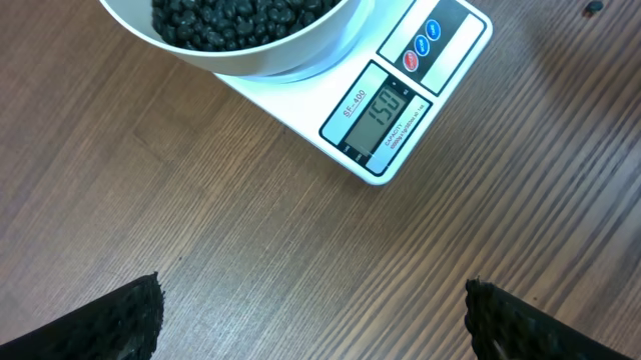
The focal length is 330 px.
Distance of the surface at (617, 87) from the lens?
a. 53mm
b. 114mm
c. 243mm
c
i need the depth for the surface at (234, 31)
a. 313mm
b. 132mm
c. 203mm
c
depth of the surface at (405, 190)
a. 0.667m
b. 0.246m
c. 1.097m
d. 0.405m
b
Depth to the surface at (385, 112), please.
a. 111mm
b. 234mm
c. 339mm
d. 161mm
b
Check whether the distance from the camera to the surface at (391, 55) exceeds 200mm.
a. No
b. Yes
b
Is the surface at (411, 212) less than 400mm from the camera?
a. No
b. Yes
b
